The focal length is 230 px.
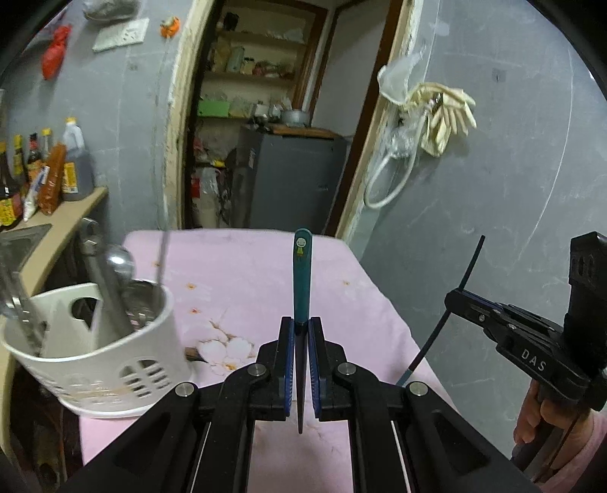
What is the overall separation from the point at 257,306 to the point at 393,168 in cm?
79.7

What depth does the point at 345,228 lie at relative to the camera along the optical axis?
100.8 cm

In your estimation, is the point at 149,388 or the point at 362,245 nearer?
the point at 149,388

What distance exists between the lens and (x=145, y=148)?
0.52m

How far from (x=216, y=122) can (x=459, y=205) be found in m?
1.84

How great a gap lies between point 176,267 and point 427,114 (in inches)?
32.23

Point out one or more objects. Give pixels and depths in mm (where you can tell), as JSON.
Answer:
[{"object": "pink flowered cloth", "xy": [247, 273], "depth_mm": 374}, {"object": "grey cabinet", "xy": [288, 178], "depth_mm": 1135}, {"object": "black chopstick", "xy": [470, 262]}, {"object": "teal chopstick", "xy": [302, 281]}, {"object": "white utensil holder", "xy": [91, 353]}]

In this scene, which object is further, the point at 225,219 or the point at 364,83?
the point at 225,219

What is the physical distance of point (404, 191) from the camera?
2.702 feet

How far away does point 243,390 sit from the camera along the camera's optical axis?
0.07m

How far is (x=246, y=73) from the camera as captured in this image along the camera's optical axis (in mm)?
1348

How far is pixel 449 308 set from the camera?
0.16m

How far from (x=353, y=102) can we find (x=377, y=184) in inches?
25.14

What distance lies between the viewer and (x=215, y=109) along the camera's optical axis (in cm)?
137.2

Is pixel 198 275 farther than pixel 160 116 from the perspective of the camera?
No

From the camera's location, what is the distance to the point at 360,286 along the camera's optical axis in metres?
0.42

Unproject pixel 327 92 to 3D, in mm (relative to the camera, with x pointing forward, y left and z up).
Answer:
(1328, -193, 1227)

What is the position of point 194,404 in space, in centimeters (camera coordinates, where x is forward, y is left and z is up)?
(6.0, 3.4, -4.5)
